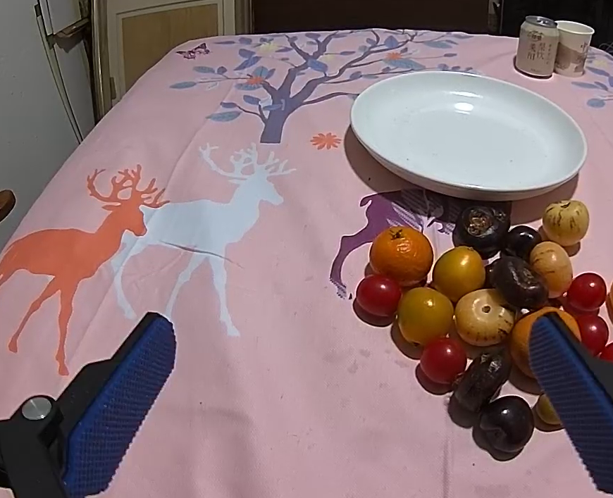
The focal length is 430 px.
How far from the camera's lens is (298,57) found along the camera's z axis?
2.123 ft

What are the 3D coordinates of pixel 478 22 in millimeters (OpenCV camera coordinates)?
(592, -782, 1269)

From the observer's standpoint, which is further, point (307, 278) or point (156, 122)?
point (156, 122)

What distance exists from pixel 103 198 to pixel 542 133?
484mm

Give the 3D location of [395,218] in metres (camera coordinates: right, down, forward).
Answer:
(0.077, -0.026, 0.368)

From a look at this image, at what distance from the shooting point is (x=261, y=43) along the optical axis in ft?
2.326

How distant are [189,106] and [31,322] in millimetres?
357

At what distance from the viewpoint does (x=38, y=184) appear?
52.98 inches

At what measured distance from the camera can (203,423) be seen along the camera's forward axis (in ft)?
0.795

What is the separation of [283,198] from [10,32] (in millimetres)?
1326

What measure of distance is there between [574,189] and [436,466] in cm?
31.5

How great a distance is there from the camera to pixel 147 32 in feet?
4.466

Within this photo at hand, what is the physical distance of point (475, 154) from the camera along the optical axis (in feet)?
1.367

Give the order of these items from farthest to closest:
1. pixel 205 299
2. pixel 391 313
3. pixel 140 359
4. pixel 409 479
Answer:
pixel 205 299, pixel 391 313, pixel 409 479, pixel 140 359

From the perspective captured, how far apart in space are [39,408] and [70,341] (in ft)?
0.802

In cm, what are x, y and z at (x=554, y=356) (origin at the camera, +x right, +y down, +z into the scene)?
(5.9, 2.8, 9.0)

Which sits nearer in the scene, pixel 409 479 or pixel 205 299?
pixel 409 479

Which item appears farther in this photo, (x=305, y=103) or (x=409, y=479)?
(x=305, y=103)

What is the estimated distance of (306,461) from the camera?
0.737ft

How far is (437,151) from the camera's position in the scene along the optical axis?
425 millimetres

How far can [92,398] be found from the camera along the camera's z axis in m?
0.077

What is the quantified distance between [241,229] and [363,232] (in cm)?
10.3

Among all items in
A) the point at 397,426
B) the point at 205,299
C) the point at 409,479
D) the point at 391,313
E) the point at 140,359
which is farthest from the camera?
the point at 205,299
